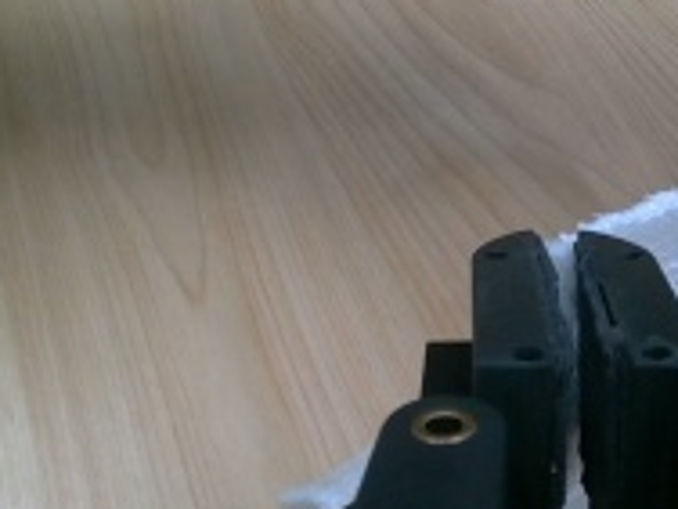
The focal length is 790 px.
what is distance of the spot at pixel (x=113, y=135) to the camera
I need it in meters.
0.248
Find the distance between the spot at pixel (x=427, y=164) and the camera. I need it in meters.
0.243
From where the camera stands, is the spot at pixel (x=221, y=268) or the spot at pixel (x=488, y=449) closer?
spot at pixel (x=488, y=449)
